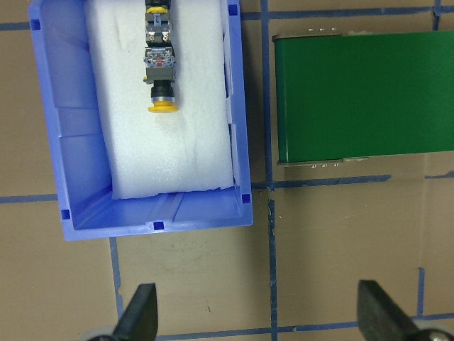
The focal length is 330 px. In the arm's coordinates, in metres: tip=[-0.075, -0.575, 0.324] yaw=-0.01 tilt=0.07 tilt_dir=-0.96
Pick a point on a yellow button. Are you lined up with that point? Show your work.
Yellow button: pixel (162, 106)
Where the gripper would land: (229, 178)
Gap right in the picture ≈ -0.083 m
Gap up in the picture ≈ 0.098 m
Picture right, in the arm's axes = (cos(yaw), sin(yaw)) = (cos(-0.01), sin(-0.01)) = (1.000, -0.010)
Picture up, in the arm's axes = (-sin(yaw), cos(yaw)) = (0.010, 1.000)
Move = gap right × picture right + gap up × picture up = -0.083 × (1.000, -0.010) + 0.098 × (0.010, 1.000) = (-0.082, 0.099) m
Target = tip + move = (-0.075, -0.575) + (-0.082, 0.099) = (-0.157, -0.476) m
Distance to move = √((-0.082)² + 0.099²) = 0.129 m
Lined up (within 0.02 m)? 0.129 ≥ 0.02, so no
